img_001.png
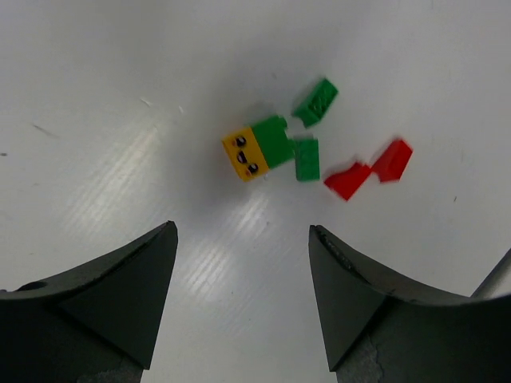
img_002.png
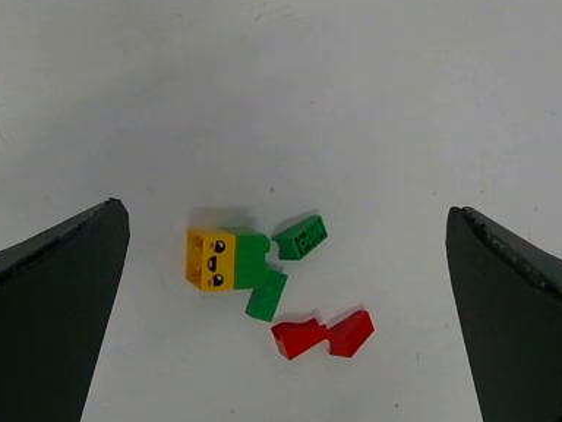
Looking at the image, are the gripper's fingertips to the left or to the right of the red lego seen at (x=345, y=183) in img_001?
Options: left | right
left
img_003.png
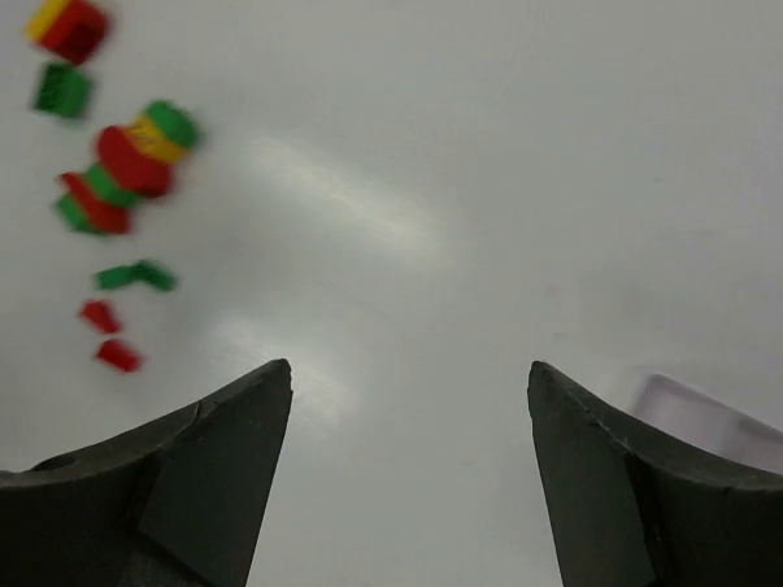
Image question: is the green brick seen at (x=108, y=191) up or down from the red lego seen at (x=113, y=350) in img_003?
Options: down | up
up
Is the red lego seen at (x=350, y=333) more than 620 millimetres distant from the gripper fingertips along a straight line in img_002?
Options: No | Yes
No
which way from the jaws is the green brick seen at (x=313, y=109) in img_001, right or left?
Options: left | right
right
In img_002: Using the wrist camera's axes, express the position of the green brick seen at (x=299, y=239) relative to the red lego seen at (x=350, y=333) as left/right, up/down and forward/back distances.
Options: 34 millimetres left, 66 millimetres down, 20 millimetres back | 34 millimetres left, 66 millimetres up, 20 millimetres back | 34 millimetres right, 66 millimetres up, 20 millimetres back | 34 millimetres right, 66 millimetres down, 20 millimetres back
34 millimetres left, 66 millimetres up, 20 millimetres back
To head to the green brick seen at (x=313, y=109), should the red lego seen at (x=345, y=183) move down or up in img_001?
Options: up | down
up
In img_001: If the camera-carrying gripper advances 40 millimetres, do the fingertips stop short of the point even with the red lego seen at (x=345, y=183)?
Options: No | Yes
Yes
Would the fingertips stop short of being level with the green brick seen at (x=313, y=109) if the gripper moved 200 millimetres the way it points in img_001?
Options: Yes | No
No
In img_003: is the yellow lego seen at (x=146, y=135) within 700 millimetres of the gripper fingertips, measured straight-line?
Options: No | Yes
Yes
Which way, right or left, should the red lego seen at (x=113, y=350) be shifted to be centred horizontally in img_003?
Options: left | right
right
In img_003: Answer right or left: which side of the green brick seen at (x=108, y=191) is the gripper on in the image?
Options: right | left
right
